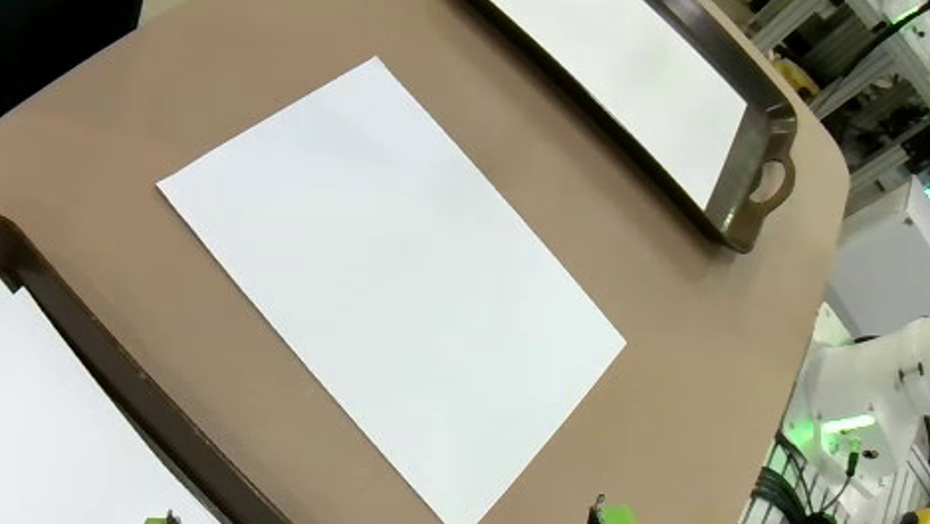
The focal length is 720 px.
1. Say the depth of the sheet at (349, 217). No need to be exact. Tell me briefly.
The z-distance from the camera to the sheet at (349, 217) is 48 cm.
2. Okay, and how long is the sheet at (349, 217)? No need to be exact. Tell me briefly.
A ruler laid along the sheet at (349, 217) would read about 29 cm.
